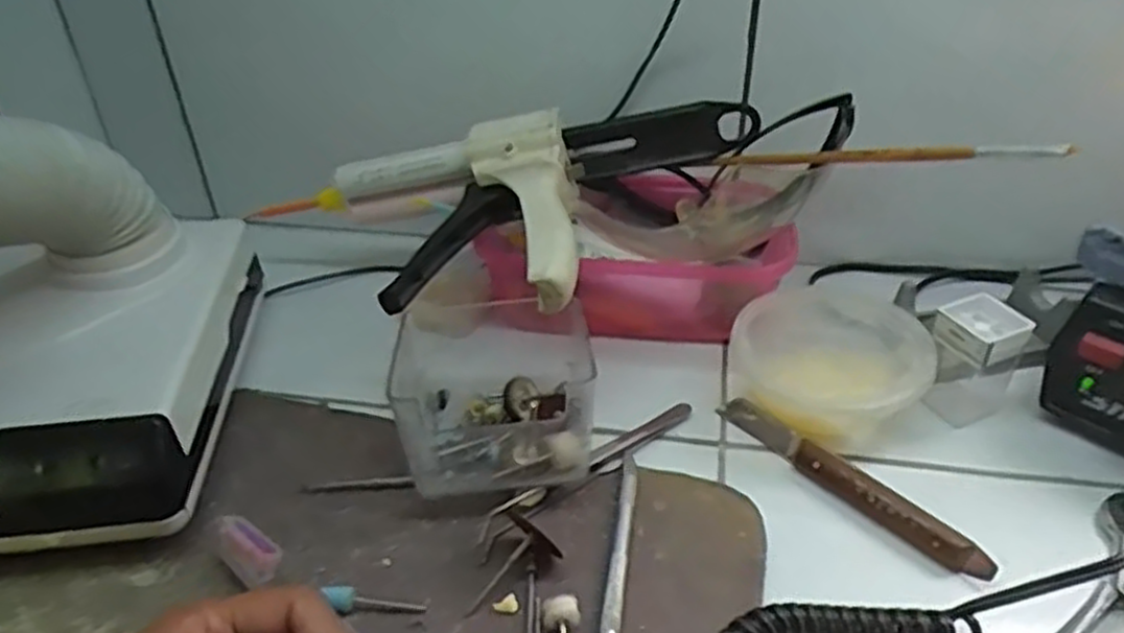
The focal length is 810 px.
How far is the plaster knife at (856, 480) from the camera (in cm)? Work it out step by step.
Opposite edges: (726, 402), (994, 577)
Real size across the view: about 16.2 cm
Size in the image = sqrt((994 - 726)^2 + (577 - 402)^2) = 320 px
Distance from the camera = focal length * real size / size in the image = 810 * 16.2 / 320 = 41.0 cm
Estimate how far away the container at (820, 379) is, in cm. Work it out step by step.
Opposite edges: (727, 368), (936, 368)
Real size across the view: about 11.8 cm
Size in the image = 936 - 727 = 209 px
Distance from the camera = focal length * real size / size in the image = 810 * 11.8 / 209 = 45.7 cm
